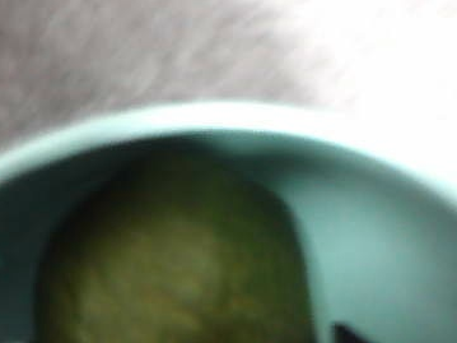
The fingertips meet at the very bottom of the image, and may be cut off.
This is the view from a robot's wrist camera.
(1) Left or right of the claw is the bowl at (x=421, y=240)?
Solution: Right
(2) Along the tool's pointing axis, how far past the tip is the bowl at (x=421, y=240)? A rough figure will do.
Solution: 39 millimeters
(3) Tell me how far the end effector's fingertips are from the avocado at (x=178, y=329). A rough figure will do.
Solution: 35 millimeters
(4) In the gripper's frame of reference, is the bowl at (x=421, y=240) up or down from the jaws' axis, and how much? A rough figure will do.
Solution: 6 millimeters up
